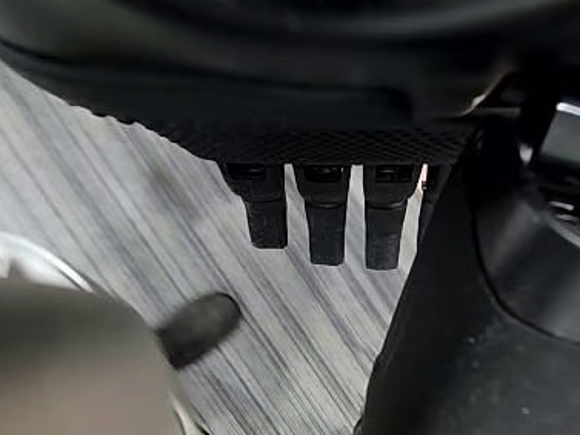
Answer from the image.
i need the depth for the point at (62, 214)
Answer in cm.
I'd estimate 56.1 centimeters.
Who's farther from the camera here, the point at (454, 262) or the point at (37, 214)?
The point at (37, 214) is more distant.
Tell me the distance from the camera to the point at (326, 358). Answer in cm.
Estimated at 54.7 centimeters.
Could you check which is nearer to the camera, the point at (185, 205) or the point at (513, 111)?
Should be the point at (513, 111).
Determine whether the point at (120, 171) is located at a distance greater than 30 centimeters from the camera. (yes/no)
yes
